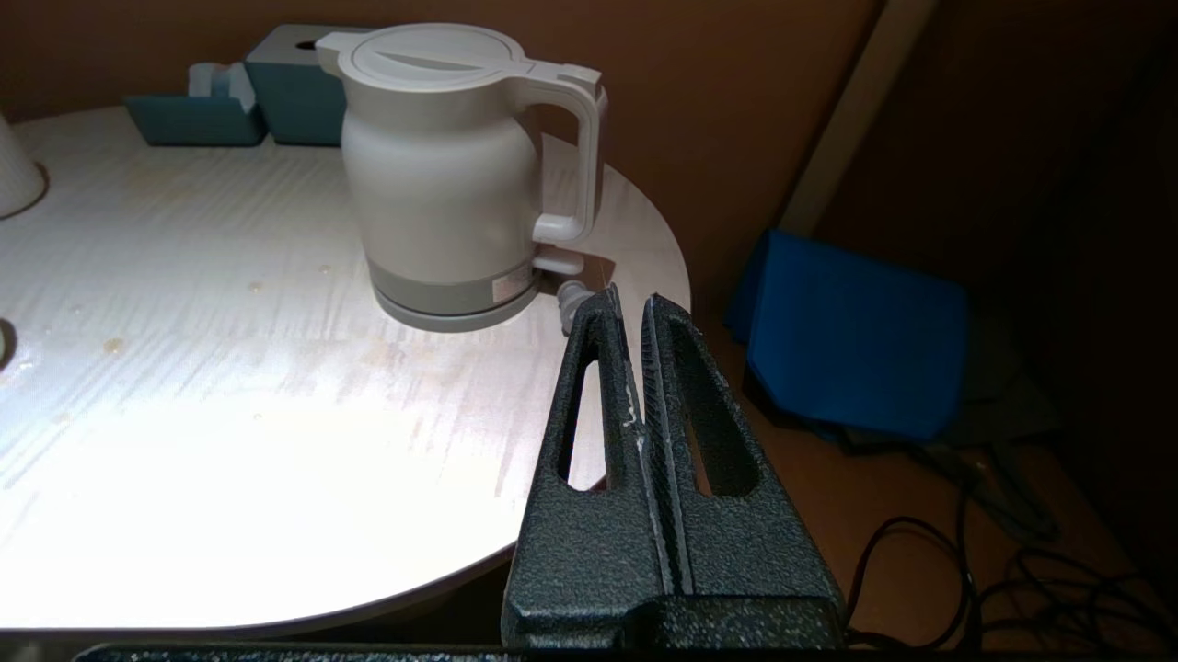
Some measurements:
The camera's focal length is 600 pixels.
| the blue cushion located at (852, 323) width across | 309 mm |
